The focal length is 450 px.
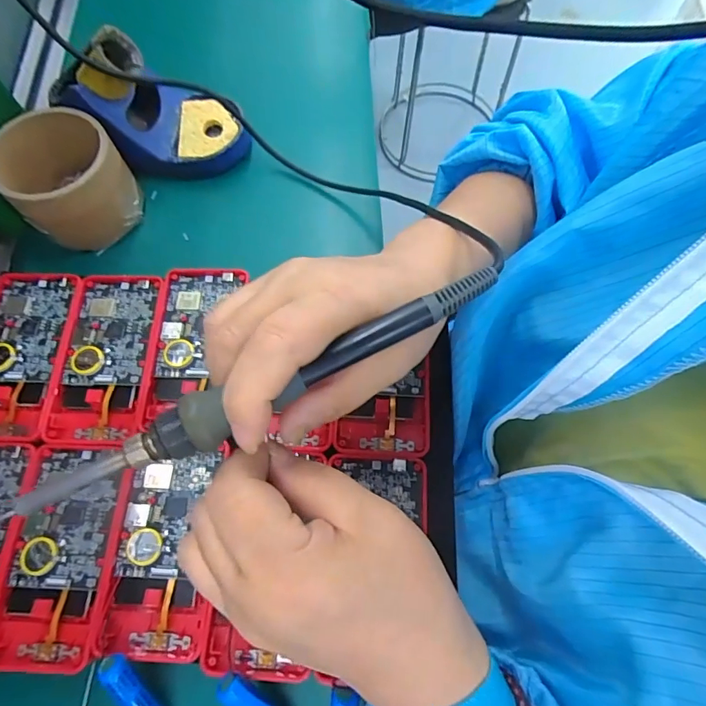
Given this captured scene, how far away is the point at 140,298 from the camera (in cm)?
33.0

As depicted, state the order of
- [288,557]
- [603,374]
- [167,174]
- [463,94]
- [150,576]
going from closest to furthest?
[288,557] < [603,374] < [150,576] < [167,174] < [463,94]

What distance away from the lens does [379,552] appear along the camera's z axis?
0.164 m

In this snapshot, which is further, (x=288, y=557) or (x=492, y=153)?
(x=492, y=153)

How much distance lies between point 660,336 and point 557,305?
71mm

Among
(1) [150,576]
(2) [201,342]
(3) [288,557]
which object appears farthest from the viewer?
(2) [201,342]

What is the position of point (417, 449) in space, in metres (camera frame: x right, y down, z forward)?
(0.042, 0.062, 0.289)

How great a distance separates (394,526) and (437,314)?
3.33 inches

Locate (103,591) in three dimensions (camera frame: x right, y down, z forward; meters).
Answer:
(-0.145, 0.138, 0.261)

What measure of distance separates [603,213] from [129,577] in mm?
316

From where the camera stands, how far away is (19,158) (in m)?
0.355

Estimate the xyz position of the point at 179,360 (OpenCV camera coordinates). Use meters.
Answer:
(-0.119, 0.005, 0.309)

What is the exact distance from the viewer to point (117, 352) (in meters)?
0.314

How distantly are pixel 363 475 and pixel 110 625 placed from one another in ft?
0.550

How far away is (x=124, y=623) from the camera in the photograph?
26.0 cm

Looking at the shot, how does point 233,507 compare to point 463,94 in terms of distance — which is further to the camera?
point 463,94

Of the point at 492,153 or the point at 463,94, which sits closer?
the point at 492,153

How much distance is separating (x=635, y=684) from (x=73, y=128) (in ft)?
1.511

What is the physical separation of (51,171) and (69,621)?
33.2 centimetres

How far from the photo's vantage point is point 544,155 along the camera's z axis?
0.267 meters

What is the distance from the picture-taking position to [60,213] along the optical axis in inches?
12.73

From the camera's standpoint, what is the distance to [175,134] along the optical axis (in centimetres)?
38.5

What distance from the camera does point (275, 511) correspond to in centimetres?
16.0
